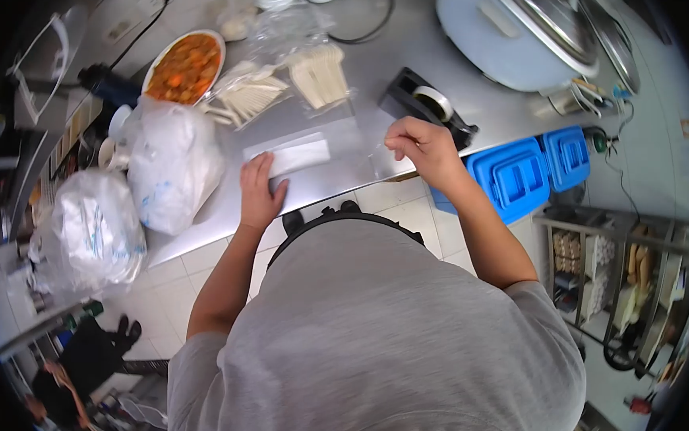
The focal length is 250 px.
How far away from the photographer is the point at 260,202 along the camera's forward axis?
1.442ft

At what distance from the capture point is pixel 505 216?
778mm

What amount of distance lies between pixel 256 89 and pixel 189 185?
0.821 ft

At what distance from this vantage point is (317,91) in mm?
477

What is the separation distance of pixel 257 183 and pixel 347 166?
0.57 meters

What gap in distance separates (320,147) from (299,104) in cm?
11.3

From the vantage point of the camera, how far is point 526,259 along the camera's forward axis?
0.29 m

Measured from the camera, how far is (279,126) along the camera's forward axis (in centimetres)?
47.6

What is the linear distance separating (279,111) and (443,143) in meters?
0.36

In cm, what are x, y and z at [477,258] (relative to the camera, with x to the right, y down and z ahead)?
(20.5, 6.6, 33.1)

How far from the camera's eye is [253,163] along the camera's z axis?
0.44 meters

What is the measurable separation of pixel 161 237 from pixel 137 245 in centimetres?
7.7

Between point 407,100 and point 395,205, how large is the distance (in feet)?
3.23

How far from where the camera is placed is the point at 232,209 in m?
0.55

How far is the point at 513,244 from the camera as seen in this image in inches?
11.54

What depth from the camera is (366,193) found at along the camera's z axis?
4.261 ft

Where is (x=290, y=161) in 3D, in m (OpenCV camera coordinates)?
(-0.105, -0.105, 0.456)

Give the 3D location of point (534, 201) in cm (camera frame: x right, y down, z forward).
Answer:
(79.3, -6.3, 79.2)
